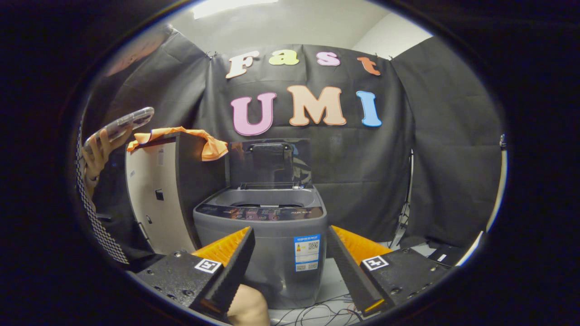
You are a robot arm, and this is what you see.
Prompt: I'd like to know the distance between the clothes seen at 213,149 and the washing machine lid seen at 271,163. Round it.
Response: 8in

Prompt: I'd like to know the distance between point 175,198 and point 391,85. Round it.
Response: 54in

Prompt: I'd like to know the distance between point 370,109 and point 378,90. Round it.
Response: 9in

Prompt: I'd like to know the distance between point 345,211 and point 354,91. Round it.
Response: 34in

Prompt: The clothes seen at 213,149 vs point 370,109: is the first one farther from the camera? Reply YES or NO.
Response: NO

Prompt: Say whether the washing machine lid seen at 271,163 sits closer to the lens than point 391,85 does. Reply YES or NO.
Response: YES

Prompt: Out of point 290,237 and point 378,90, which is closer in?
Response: point 290,237

